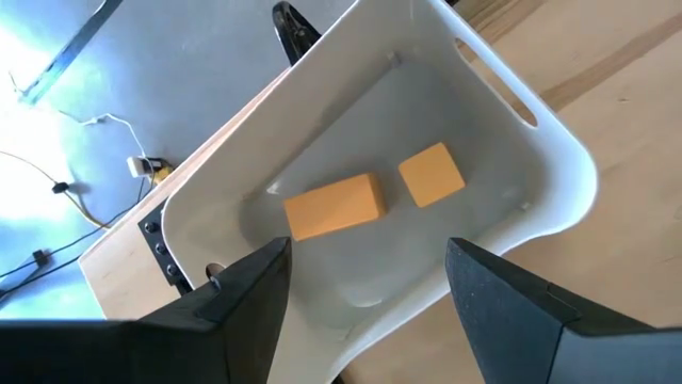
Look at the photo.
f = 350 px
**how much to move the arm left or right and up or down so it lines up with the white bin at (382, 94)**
1.6 centimetres to the right and 3.9 centimetres up, roughly.

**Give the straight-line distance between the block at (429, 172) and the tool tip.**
roughly 10.6 centimetres

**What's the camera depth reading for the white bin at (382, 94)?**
Close to 24.0 centimetres.

